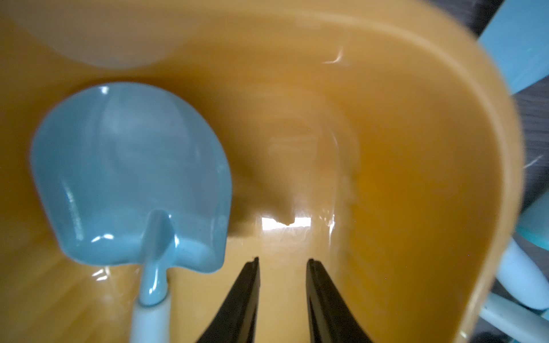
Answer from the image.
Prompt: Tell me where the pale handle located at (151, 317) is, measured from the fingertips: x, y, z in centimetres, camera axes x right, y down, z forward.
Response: (-7.3, 3.1, 1.4)

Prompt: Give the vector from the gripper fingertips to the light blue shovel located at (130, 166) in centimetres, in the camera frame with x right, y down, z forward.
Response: (-6.9, -5.0, -0.6)

